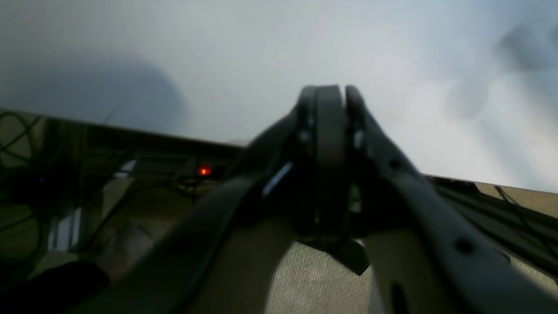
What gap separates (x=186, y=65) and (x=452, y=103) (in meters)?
0.130

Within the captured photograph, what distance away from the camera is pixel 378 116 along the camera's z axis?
170 mm

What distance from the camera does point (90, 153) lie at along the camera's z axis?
35.57 inches

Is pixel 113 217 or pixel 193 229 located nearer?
pixel 193 229

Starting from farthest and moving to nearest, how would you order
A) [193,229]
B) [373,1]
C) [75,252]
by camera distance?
[75,252], [373,1], [193,229]

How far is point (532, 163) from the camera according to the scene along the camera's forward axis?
17.2cm

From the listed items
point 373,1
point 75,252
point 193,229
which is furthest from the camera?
point 75,252

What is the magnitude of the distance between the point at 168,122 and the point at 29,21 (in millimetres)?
73

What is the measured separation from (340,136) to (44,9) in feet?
0.489

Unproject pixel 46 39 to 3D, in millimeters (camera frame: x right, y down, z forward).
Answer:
(-100, -52, 166)

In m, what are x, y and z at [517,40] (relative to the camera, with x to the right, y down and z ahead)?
(0.125, -0.061, 0.168)

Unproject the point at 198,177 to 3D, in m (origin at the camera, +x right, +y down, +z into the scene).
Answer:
(-0.180, 0.046, 0.853)

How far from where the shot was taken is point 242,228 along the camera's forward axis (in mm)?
74

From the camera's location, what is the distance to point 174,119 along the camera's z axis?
16.9cm

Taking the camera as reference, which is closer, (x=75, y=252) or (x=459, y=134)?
(x=459, y=134)

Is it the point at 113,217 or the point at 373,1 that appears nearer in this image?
the point at 373,1

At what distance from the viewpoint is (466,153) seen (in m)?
0.172

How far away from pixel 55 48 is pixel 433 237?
0.571 feet

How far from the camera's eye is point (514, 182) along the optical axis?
0.569 ft

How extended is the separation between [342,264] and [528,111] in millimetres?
837

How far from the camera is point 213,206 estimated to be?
0.075 meters

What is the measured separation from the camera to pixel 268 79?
16.8cm

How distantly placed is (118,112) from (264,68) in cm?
6.8
